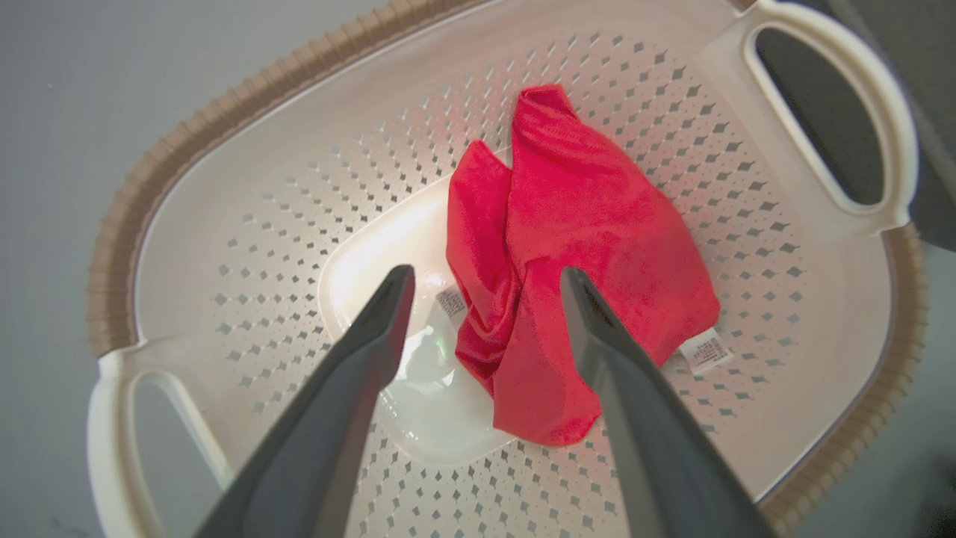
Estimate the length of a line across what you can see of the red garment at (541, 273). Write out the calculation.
Actual size ≈ 17.1 cm
Endpoints: (455, 349), (648, 181)
Size in the image = √((648 − 455)² + (349 − 181)²) = 256 px
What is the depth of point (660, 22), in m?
0.180
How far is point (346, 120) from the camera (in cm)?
15.5
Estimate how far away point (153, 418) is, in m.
0.257
